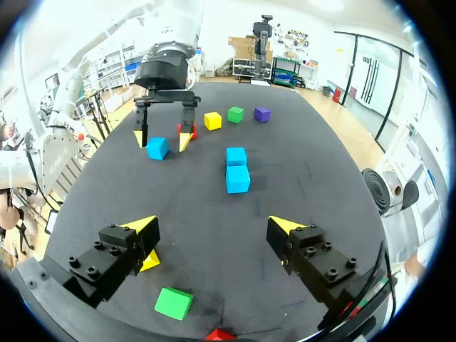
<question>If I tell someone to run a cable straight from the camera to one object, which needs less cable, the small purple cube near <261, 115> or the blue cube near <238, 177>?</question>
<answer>the blue cube</answer>
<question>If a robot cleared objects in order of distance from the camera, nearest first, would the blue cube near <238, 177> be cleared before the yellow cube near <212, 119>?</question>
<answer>yes</answer>
